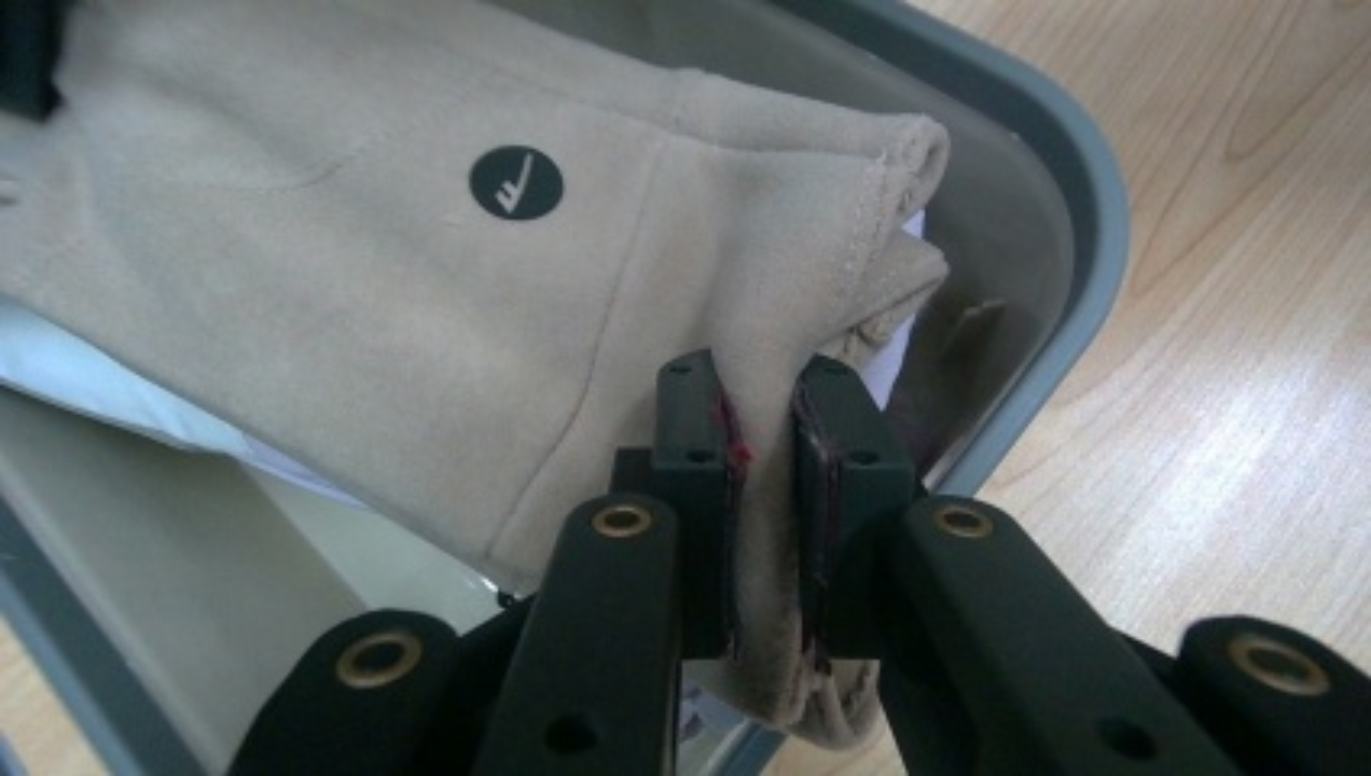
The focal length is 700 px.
Input: Compared with the grey plastic tub at pixel (182, 567), is the round dark logo on the right or the left in the picture? Return JSON.
Output: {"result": "right"}
Input: Is the round dark logo more than 0.0075 m in width? Return JSON.
Output: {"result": true}
Input: Up or down in the image: which way must the round dark logo move to reach the grey plastic tub at pixel (182, 567)? Return JSON.
Output: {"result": "down"}
